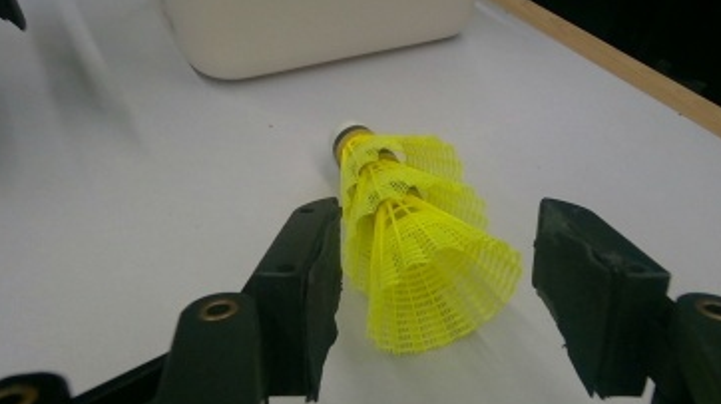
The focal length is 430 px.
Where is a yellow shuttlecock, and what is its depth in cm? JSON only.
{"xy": [395, 247], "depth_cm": 15.7}
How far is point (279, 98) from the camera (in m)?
0.29
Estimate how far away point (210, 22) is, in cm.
26.2
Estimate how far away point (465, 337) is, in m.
0.19
